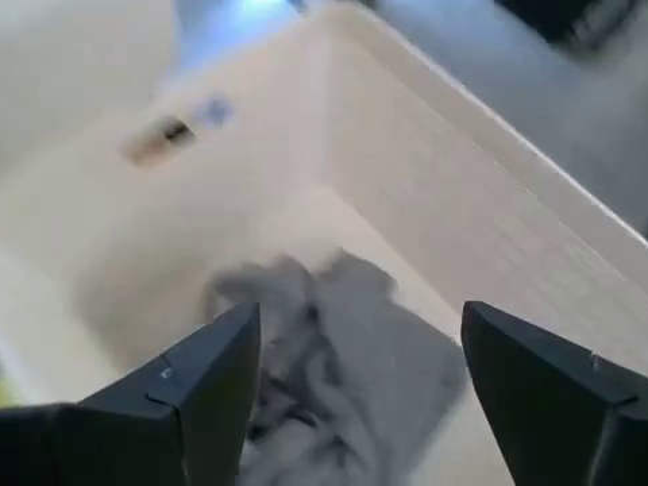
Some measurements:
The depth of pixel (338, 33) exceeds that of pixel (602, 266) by 56 mm.
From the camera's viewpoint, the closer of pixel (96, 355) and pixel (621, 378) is pixel (621, 378).
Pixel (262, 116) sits 346 mm from the camera.
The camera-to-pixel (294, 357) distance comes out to 376 mm.
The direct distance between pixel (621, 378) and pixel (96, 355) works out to 359 mm.
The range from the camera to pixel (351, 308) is 407 mm.
